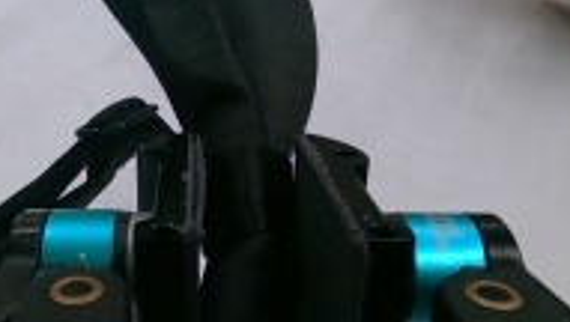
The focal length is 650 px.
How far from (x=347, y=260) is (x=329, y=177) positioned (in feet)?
0.055

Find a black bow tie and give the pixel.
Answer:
(228, 70)

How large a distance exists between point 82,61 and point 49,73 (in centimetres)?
1.8

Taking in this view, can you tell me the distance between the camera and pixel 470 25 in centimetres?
41.4

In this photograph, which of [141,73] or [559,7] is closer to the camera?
[141,73]

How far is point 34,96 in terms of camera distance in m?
0.266

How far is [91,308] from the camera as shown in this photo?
0.214 feet

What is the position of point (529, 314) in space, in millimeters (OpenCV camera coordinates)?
(25, 16, 71)

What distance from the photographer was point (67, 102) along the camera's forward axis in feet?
0.881

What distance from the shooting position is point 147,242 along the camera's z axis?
7.6 cm

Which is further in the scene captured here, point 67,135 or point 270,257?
point 67,135

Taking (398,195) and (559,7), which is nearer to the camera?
(398,195)

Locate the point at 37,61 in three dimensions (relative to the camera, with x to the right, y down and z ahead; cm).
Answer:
(-11.3, -4.6, 28.2)

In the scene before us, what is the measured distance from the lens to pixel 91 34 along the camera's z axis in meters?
0.307

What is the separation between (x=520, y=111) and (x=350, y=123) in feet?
0.340

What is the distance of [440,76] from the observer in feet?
1.194

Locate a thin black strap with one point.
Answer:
(46, 192)

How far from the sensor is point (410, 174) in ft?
0.975

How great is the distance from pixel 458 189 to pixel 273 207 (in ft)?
0.664
